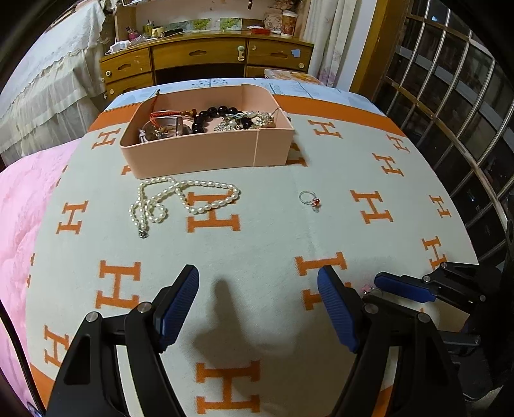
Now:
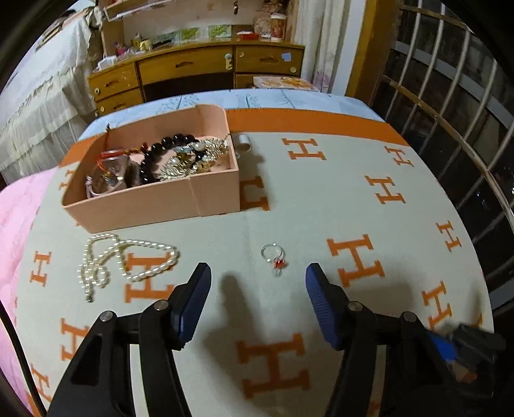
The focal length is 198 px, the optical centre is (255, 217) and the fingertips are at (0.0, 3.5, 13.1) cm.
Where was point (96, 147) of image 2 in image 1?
[144, 108]
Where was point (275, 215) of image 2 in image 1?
[311, 170]
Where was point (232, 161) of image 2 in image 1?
[286, 123]
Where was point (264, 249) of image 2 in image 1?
[301, 195]
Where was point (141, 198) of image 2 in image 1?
[206, 143]
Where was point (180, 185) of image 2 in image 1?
[249, 135]
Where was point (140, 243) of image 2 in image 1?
[201, 184]
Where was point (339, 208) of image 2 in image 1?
[356, 171]
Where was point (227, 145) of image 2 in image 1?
[274, 115]
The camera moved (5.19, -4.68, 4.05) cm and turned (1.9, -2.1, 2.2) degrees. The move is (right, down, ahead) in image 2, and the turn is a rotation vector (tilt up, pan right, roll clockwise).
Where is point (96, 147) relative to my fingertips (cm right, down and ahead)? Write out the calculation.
Match in image 1: (144, 108)
Lens distortion: too large to triangulate
Estimated depth ≈ 17.5 cm
Right of the camera ≈ -19.8 cm
Down from the camera ≈ -8.8 cm
Offset = (right, down, depth) − fingertips = (-19.8, -8.8, 17.5) − (0.0, 3.5, 13.1) = (-19.8, -12.3, 4.4) cm
Between the fingers? no
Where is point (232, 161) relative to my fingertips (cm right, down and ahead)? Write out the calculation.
Match in image 1: (286, 123)
Lens distortion: small
Corrected for the turn = (286, 123) rotated by (-1.9, 2.1, -2.2) degrees = (289, 129)
Parallax in x = 289 − 232 = 57 px
Pixels from centre = 289 − 255 = 34 px
Depth = (focal length × move right − pixels from centre × move ahead) ÷ parallax = (198 × 5.19 − 34 × 4.05) ÷ 57 = (1027.62 − 137.7) ÷ 57 = 889.92 ÷ 57 = 15.6 cm
Right of the camera ≈ -1.9 cm
Down from the camera ≈ -4.6 cm
Offset = (right, down, depth) − fingertips = (-1.9, -4.6, 15.6) − (0.0, 3.5, 13.1) = (-1.9, -8.1, 2.5) cm
Between the fingers? no
